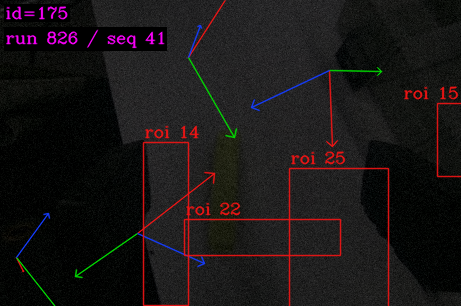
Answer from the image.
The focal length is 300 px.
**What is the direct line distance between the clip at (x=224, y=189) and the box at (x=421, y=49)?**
5.0 inches

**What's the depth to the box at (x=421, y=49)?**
6.2 inches

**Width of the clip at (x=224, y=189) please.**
0.5 inches

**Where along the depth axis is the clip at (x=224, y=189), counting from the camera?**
6.3 inches

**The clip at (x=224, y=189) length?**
2.6 inches

